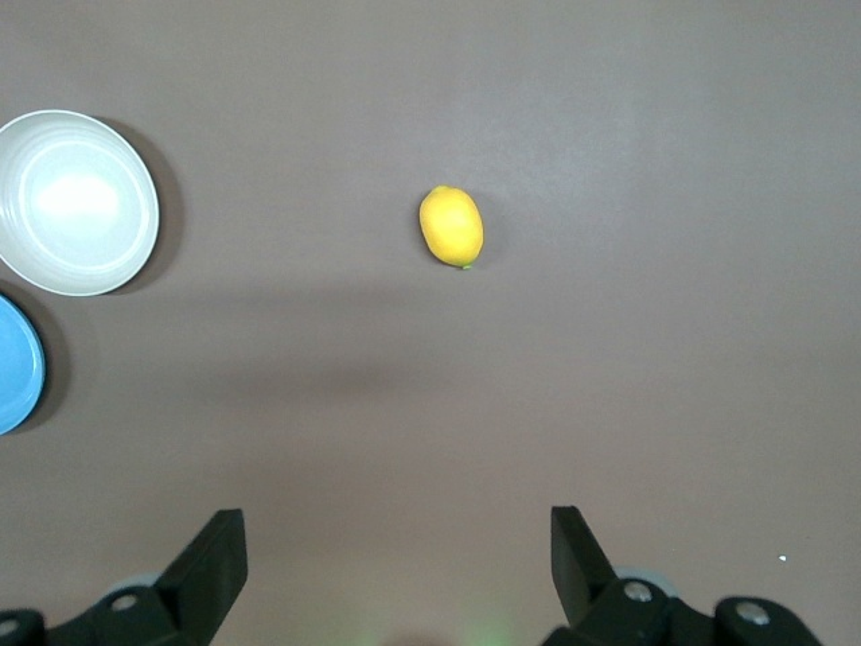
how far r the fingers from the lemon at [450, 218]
0.402 metres
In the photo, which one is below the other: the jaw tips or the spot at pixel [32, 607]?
the spot at pixel [32, 607]
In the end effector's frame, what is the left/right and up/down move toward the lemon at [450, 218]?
right: 0.031 metres, up: 0.124 metres
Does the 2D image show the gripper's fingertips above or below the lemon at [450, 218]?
below
